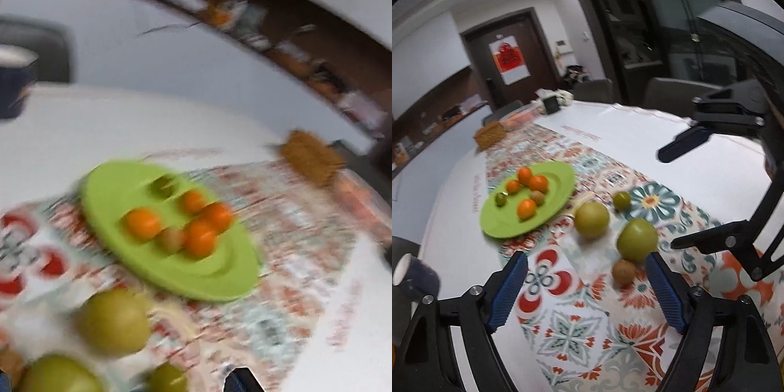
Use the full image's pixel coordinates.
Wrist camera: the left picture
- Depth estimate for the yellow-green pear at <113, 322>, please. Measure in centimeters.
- Approx. 20.8cm
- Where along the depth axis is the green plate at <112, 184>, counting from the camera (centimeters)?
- Approx. 39.4cm
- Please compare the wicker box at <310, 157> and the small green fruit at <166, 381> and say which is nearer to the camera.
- The small green fruit
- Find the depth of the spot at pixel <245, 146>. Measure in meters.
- Approx. 0.885m
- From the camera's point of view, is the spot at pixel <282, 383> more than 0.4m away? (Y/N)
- N
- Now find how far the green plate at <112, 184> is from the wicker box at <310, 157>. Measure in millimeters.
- Approx. 711mm
